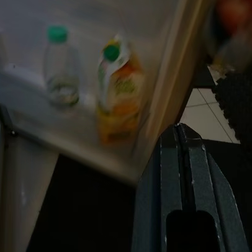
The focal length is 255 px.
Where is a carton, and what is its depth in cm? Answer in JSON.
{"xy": [119, 93], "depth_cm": 37.0}
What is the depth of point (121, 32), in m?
0.378
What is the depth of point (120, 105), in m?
0.384
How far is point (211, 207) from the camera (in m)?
0.067
